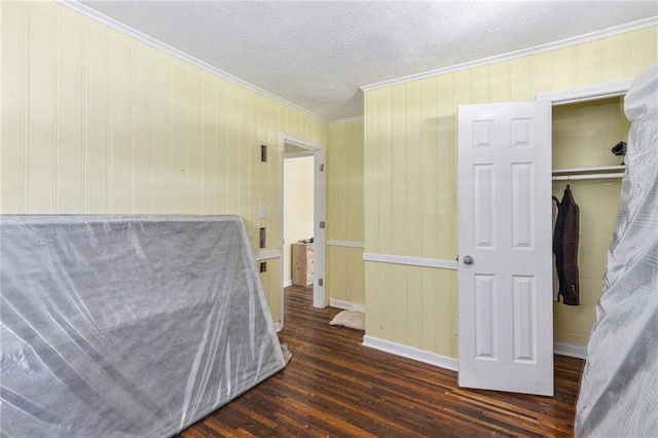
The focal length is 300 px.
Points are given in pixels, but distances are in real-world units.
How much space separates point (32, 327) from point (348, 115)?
11.3 ft

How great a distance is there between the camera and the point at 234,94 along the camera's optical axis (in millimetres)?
2807

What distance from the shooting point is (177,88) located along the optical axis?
7.77ft

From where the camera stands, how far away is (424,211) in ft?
8.98

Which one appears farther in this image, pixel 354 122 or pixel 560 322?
pixel 354 122

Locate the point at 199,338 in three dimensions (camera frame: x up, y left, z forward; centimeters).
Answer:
(-83, 89, 210)

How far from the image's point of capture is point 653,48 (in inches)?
78.7

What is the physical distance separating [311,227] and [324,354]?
351 centimetres

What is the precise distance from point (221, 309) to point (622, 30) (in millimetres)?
3401

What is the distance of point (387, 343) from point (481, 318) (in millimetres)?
957

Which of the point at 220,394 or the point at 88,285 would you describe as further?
the point at 220,394

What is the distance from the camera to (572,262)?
2.51 meters

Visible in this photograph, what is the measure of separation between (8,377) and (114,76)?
5.83 ft

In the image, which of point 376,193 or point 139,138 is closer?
point 139,138

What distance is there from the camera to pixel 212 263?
93.0 inches

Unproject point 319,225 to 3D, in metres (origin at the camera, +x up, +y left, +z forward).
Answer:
(-0.09, 0.13, 4.18)

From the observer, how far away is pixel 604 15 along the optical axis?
1917 millimetres

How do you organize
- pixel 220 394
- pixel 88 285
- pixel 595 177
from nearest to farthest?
pixel 88 285 → pixel 220 394 → pixel 595 177

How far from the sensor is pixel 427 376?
2.44 metres

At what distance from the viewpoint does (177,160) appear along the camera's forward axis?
238 cm

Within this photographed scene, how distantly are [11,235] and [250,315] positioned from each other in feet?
4.96

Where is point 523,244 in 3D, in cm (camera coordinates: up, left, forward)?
(-18, -141, 220)

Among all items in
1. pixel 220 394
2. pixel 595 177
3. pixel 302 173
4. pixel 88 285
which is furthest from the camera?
pixel 302 173
